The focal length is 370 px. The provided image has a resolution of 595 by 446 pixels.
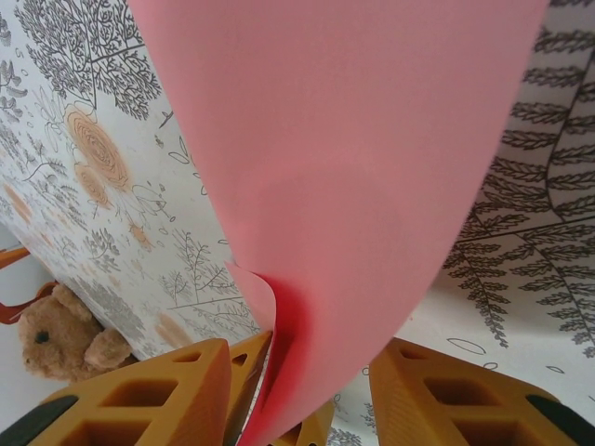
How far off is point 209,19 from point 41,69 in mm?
116

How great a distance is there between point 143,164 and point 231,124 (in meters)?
0.073

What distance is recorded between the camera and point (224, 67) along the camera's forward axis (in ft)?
0.282

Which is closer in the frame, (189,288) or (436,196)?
(436,196)

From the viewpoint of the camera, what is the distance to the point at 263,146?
9.2 centimetres

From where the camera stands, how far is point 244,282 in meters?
0.146

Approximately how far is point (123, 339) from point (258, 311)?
0.422 metres

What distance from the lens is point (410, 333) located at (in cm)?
11.2

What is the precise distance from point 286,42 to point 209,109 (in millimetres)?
33

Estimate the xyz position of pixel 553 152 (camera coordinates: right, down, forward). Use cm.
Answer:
(4.2, -1.1, 6.0)

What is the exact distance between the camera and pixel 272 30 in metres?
0.073

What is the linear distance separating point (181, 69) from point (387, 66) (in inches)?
2.26

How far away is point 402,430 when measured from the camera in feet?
0.225

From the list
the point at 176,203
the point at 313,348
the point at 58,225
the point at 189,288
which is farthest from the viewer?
the point at 58,225

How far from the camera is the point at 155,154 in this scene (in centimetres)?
13.9

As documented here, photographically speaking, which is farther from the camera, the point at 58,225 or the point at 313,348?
the point at 58,225

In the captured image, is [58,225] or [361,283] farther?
[58,225]

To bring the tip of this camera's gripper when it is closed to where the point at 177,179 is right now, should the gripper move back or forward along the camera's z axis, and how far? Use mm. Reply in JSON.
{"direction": "forward", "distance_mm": 47}

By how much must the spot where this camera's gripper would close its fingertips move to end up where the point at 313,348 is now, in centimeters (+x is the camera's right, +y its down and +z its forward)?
(0.4, 0.1, 0.9)

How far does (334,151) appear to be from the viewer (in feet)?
0.257

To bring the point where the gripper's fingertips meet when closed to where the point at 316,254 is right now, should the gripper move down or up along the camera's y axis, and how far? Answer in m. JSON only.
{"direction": "up", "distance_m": 0.026}

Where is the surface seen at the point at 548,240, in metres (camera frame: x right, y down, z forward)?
(0.048, 0.003, 0.069)

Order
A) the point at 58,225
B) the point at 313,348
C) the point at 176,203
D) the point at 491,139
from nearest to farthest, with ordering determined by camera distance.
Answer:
the point at 491,139 < the point at 313,348 < the point at 176,203 < the point at 58,225

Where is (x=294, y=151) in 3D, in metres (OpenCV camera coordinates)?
(-0.001, -0.016, 0.086)

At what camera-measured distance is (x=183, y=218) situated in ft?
0.517

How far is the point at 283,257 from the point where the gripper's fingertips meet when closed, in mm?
28

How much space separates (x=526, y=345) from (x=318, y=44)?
8.3 cm
